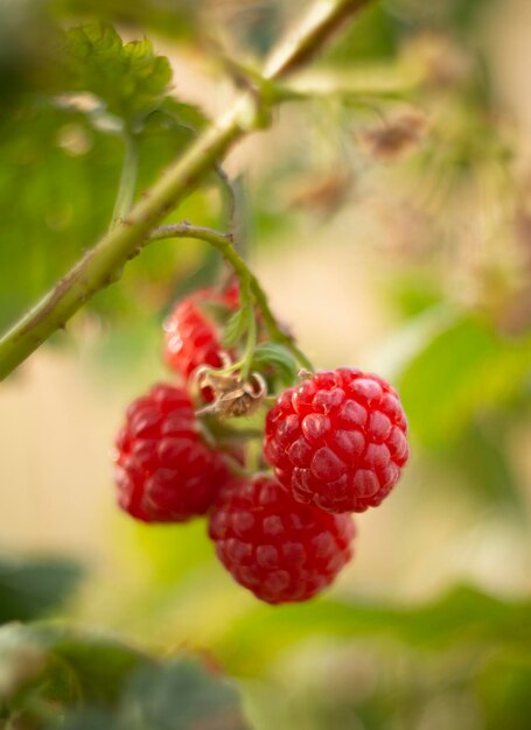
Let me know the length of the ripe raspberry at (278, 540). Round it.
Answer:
2 cm
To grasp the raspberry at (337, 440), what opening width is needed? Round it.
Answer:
2 cm
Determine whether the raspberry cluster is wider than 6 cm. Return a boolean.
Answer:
false
